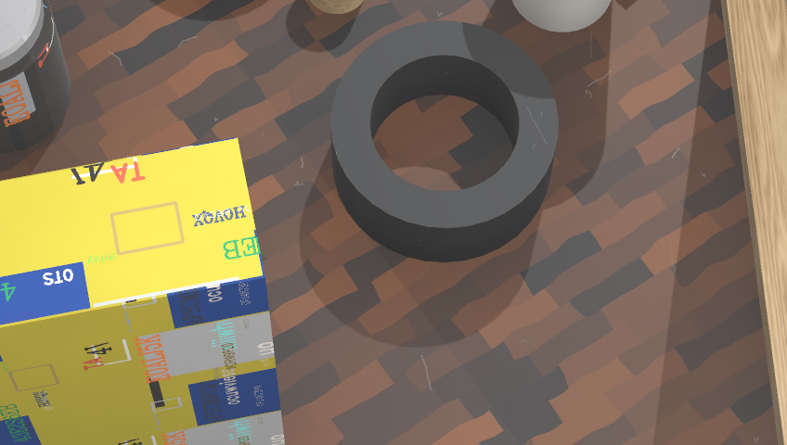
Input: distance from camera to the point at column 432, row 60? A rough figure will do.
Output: It's 119 centimeters away.
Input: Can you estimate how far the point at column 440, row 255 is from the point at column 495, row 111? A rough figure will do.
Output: My estimate is 9 centimeters.
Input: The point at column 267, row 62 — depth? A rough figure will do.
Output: That's 124 centimeters.
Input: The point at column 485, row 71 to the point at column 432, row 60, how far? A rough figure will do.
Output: I get 3 centimeters.
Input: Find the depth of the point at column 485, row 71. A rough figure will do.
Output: Approximately 119 centimeters.
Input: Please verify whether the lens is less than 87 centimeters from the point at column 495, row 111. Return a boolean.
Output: false
